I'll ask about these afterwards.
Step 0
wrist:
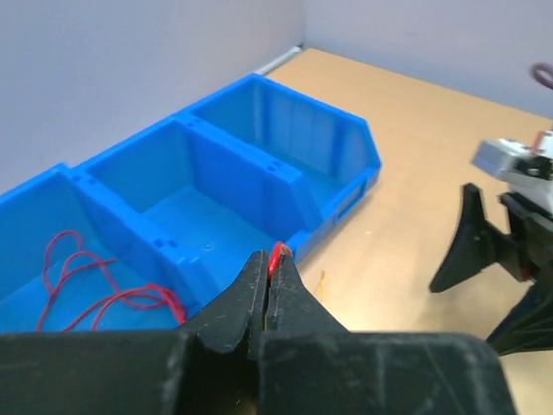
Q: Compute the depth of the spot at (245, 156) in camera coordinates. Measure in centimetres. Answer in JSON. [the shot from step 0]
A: {"answer_cm": 45.2}
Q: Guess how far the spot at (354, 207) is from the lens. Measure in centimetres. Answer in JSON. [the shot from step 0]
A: {"answer_cm": 54.8}
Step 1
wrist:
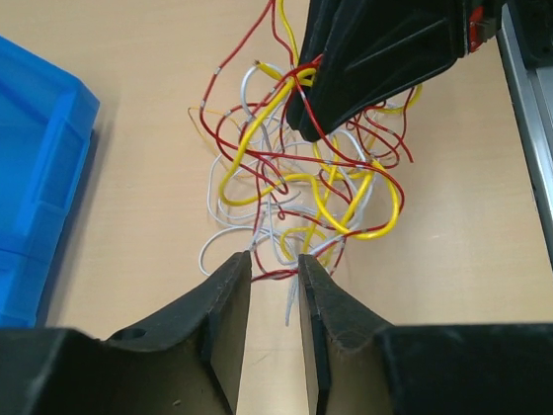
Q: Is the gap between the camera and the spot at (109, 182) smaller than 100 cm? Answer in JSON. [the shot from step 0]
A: {"answer": true}
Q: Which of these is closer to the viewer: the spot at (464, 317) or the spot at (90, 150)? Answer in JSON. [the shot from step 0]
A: {"answer": "spot at (464, 317)"}
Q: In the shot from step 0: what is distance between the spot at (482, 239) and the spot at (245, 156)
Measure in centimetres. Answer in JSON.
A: {"answer_cm": 27.0}
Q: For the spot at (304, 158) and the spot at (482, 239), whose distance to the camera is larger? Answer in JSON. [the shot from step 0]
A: {"answer": "spot at (304, 158)"}
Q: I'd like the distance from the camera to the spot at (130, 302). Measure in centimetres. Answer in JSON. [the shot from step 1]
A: {"answer_cm": 30.6}
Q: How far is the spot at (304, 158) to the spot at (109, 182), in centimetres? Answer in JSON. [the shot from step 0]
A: {"answer_cm": 28.6}
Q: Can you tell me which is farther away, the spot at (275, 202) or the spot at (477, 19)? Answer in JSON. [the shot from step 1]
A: {"answer": "spot at (275, 202)"}
